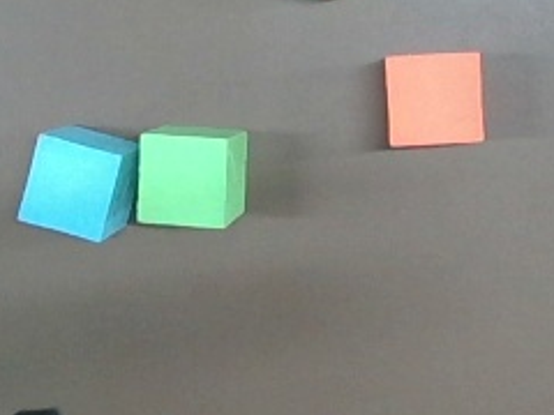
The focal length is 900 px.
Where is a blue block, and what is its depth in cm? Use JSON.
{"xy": [84, 171], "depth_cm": 59.3}
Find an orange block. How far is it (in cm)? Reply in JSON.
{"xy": [437, 107], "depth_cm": 58.6}
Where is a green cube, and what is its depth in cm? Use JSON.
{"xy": [190, 169], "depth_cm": 59.0}
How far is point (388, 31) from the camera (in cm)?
64.2
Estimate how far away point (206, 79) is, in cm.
64.7
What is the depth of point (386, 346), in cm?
65.4
